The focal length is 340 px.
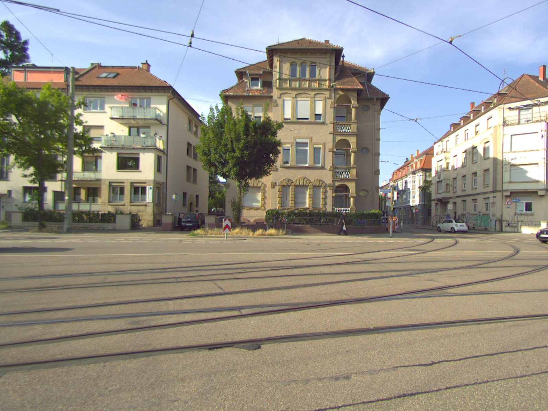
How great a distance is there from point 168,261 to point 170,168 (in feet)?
88.8

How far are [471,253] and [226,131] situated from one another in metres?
15.3

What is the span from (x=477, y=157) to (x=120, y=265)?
4610 centimetres

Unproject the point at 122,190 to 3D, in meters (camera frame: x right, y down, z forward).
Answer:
(-13.77, -1.34, 31.41)

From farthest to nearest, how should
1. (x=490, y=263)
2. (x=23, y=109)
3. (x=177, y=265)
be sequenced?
(x=23, y=109) > (x=490, y=263) > (x=177, y=265)

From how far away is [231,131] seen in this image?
76.9 feet

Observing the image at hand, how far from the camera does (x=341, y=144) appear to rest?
3234cm

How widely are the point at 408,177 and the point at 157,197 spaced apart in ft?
189

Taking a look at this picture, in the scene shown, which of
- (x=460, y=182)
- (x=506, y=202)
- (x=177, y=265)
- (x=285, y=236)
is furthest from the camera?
(x=460, y=182)

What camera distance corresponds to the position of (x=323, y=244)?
14920 mm

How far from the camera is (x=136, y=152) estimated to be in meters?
31.6

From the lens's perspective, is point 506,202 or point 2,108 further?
point 506,202

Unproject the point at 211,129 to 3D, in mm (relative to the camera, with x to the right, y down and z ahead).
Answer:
(-4078, -4763, 22288)

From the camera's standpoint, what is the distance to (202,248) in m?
12.5

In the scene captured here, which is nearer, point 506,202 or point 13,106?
point 13,106

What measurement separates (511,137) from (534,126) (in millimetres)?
2234

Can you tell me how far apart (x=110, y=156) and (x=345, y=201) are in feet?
72.9

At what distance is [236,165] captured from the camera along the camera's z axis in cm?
2254

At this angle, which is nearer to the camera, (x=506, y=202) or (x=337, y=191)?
(x=337, y=191)

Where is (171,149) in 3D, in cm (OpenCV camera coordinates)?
(-1058, -556, 3531)

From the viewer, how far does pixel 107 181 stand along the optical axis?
31618 millimetres

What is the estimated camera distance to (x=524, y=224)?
108 ft

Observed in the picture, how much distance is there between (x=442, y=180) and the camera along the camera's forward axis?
5256cm
